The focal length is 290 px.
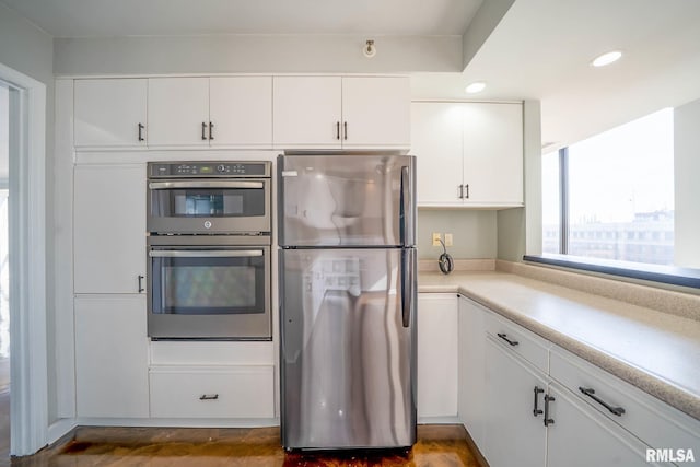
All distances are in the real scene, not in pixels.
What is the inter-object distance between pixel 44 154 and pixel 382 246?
6.69 ft

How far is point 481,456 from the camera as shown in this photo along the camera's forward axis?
1530 millimetres

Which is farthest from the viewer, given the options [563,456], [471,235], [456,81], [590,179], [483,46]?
[590,179]

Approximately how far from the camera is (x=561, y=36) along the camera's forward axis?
1.40m

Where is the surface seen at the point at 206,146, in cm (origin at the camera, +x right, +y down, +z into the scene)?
(-87, -53, 176)

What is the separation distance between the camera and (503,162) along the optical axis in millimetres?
2098

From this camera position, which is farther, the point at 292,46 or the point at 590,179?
the point at 590,179

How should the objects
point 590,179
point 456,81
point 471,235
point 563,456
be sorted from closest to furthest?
point 563,456
point 456,81
point 471,235
point 590,179

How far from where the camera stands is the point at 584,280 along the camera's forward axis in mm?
1556

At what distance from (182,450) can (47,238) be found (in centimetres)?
147

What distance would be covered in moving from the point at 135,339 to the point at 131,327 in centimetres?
8

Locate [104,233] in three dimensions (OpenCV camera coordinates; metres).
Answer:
(-1.49, 0.00, 1.76)

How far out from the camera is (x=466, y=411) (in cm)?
166

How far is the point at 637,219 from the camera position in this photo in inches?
109

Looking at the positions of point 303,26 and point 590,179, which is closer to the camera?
point 303,26

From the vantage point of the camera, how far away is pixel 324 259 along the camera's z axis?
156 centimetres

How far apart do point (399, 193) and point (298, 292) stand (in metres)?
0.77

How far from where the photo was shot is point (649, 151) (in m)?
2.77

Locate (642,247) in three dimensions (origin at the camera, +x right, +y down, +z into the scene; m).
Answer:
(2.79, 0.14, 2.75)

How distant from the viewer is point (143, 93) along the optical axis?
1764mm

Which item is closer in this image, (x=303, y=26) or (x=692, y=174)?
(x=303, y=26)

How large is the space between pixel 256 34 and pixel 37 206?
1.62 meters

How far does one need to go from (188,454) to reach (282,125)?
1988 mm
